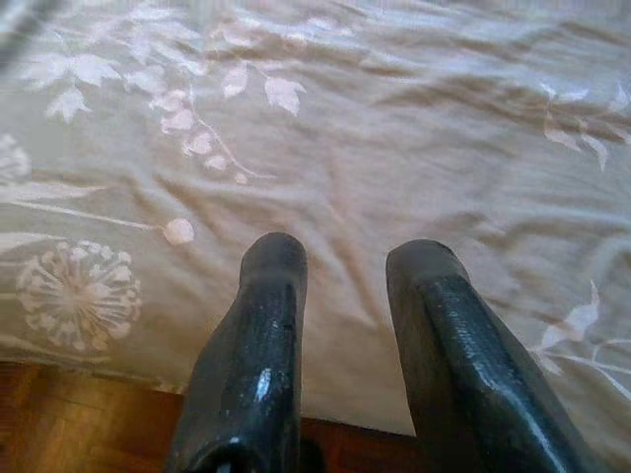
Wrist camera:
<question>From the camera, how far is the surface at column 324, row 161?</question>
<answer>Close to 324 millimeters.</answer>
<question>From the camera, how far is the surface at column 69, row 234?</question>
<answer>Close to 288 millimeters.</answer>
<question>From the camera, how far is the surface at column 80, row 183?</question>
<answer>Close to 299 millimeters.</answer>
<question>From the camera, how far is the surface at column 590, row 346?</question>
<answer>Close to 297 millimeters.</answer>
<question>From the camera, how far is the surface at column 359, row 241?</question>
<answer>Close to 305 millimeters.</answer>
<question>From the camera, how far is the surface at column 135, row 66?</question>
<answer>Close to 336 millimeters.</answer>
